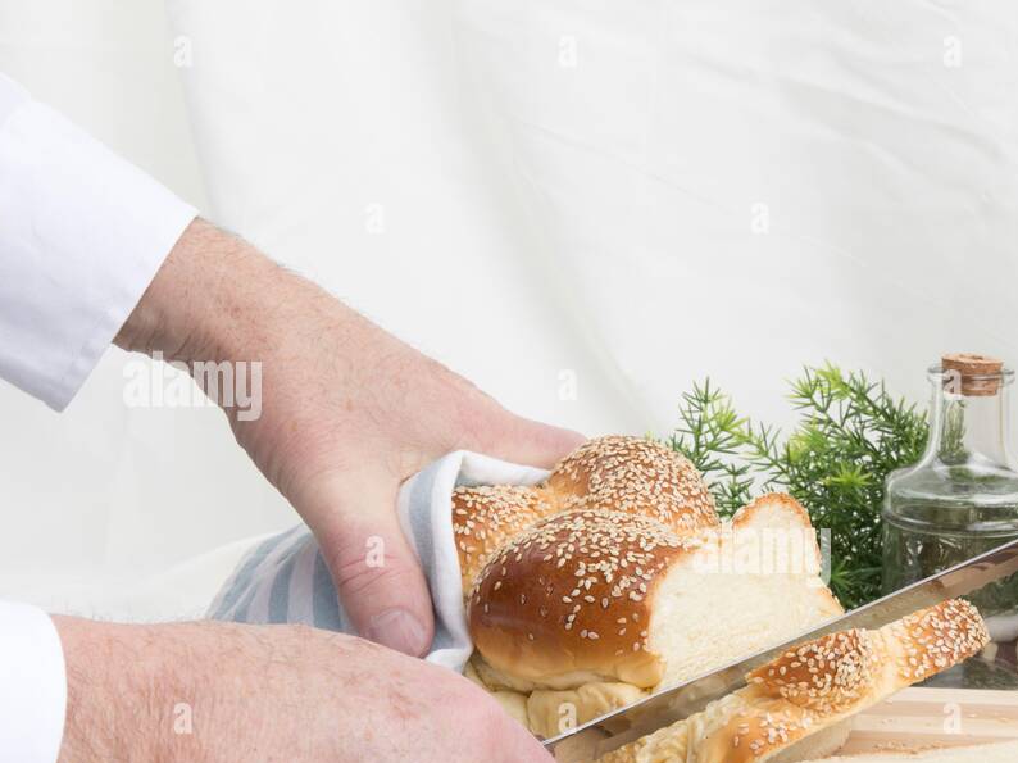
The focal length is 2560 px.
Say the depth of the braided bread loaf at pixel [668, 621]. I need it in inches. A rough figure will do. 34
Does the glass bottle or the bread knife sit farther from the camera? glass bottle
